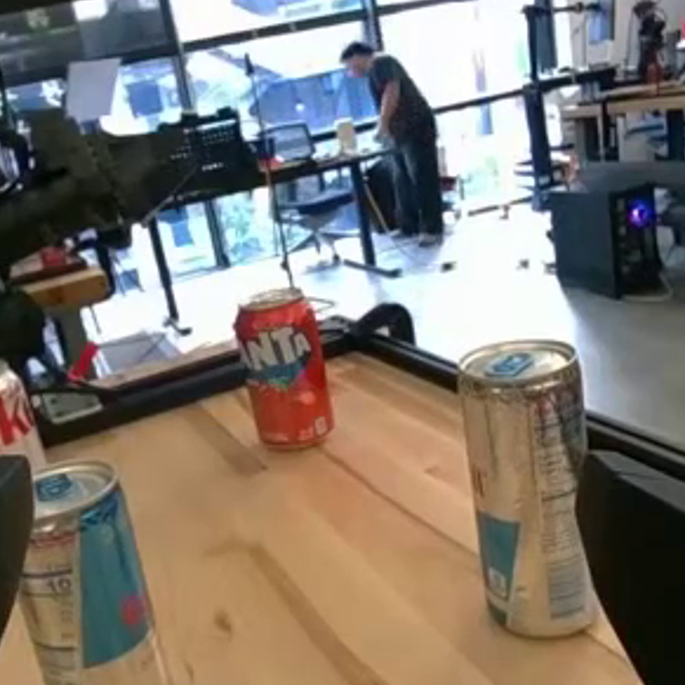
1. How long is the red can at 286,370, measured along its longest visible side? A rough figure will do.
~131 millimetres
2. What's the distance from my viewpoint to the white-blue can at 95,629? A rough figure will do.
~299 millimetres
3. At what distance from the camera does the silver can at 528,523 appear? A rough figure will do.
~342 millimetres
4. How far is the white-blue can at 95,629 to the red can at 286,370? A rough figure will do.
~335 millimetres
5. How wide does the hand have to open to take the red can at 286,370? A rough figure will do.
~64 millimetres
